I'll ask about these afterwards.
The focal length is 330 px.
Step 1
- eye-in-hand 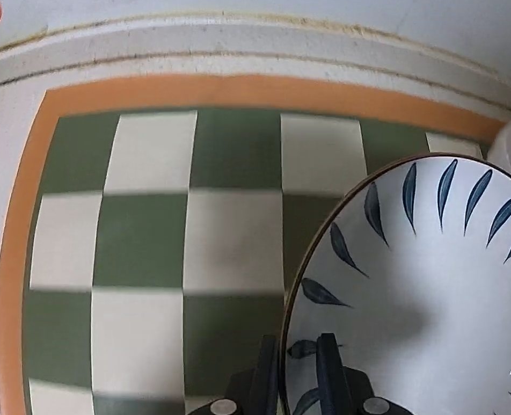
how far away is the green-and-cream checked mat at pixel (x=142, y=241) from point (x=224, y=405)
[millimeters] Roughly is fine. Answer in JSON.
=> {"answer_mm": 205}
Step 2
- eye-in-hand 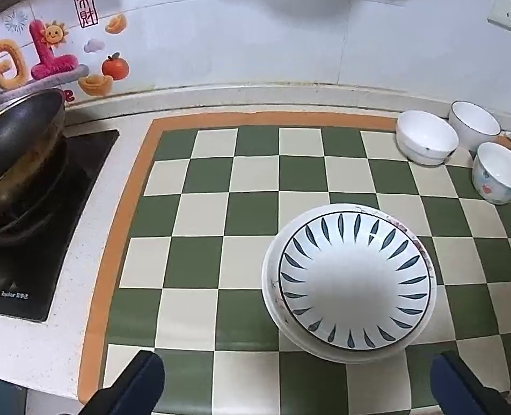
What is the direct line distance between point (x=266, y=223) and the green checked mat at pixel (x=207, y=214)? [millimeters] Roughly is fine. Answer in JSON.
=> {"answer_mm": 91}
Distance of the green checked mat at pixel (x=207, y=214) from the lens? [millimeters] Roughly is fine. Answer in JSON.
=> {"answer_mm": 494}
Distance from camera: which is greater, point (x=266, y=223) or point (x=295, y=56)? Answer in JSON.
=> {"answer": "point (x=295, y=56)"}
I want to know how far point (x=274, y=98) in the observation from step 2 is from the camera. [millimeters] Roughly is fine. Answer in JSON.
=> {"answer_mm": 657}
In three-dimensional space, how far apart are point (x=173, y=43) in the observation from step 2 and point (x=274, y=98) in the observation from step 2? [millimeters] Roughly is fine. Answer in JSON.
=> {"answer_mm": 237}
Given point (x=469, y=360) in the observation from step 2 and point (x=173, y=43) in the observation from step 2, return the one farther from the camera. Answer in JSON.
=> {"answer": "point (x=173, y=43) in the observation from step 2"}
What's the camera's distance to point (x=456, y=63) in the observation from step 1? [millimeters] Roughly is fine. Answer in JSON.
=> {"answer_mm": 320}
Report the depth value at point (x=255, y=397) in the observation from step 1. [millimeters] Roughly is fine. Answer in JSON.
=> {"answer_mm": 79}
